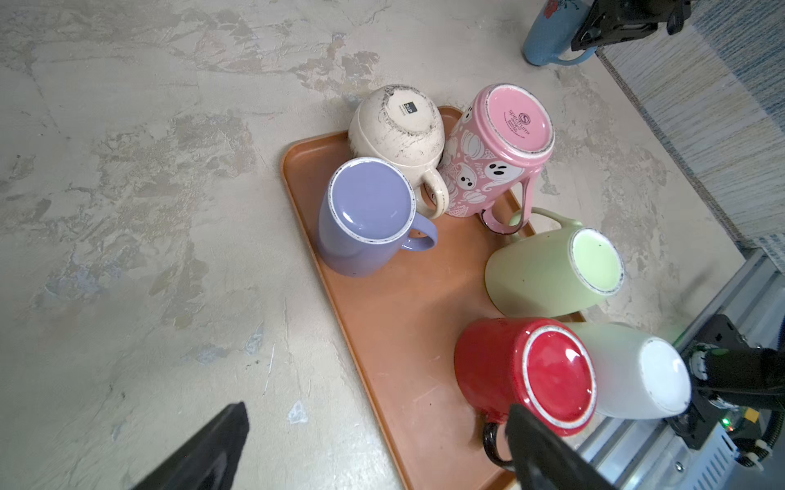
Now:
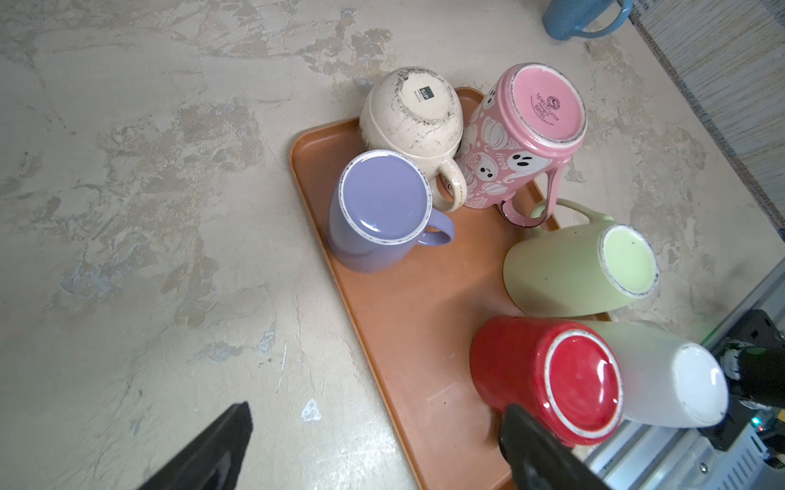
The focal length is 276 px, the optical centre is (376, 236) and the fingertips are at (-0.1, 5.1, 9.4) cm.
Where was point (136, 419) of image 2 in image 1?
[117, 423]
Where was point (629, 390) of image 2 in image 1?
[602, 384]
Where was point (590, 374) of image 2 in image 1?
[564, 367]
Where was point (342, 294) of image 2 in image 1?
[330, 297]
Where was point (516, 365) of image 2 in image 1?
[497, 363]
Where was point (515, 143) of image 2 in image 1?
[491, 153]
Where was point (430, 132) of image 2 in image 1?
[414, 143]
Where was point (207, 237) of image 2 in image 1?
[197, 241]
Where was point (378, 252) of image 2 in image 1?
[365, 252]
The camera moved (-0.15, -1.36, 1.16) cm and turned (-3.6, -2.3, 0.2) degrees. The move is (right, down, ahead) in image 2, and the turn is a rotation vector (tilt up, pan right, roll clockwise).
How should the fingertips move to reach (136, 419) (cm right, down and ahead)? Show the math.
Same point in image 1: (117, 423)
Lens distortion: small
Corrected for the turn = (117, 423) rotated by (3.6, 2.3, -0.2) degrees = (147, 394)
Disparity in y = 394 - 419 = -25 px
Pixels from centre = 394 - 236 = 158 px
Depth = (focal length * move down - pixels from centre * move ahead) / disparity = (276 * (-1.36) - 158 * 1.16) / (-25) = (-375.36 - 183.28) / (-25) = -558.64 / (-25) = 22.3 cm
Right of the camera ≈ -19.5 cm
Down from the camera ≈ 14.0 cm
From the fingertips = (right, down, depth) - fingertips = (-19.5, 14.0, 22.3) - (-0.1, 5.1, 9.4) = (-19.4, 8.9, 12.9) cm
Is that point where the fingertips would close? no
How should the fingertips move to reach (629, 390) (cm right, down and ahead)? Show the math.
Same point in image 1: (602, 384)
Lens distortion: small
Corrected for the turn = (602, 384) rotated by (3.6, 2.3, -0.2) degrees = (614, 366)
Disparity in y = 366 - 390 = -24 px
Pixels from centre = 366 - 236 = 130 px
Depth = (focal length * move down - pixels from centre * move ahead) / disparity = (276 * (-1.36) - 130 * 1.16) / (-24) = (-375.36 - 150.8) / (-24) = -526.16 / (-24) = 21.9 cm
Right of the camera ≈ 20.2 cm
Down from the camera ≈ 11.5 cm
From the fingertips = (right, down, depth) - fingertips = (20.2, 11.5, 21.9) - (-0.1, 5.1, 9.4) = (20.3, 6.4, 12.5) cm
Is that point where the fingertips would close? no
